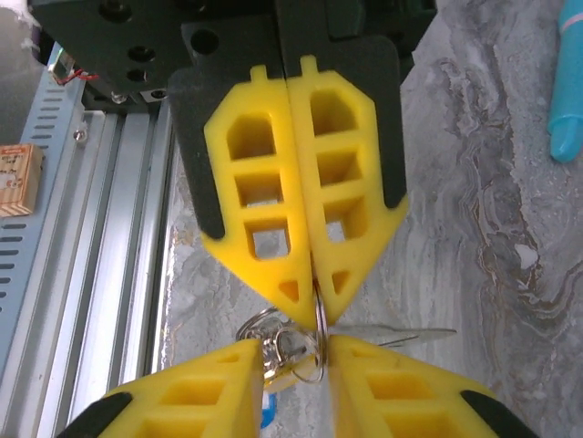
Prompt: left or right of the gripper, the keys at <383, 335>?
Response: Right

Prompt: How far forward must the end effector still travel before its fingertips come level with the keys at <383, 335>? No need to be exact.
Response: About 0.13 metres

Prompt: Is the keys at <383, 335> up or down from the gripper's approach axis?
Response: Down

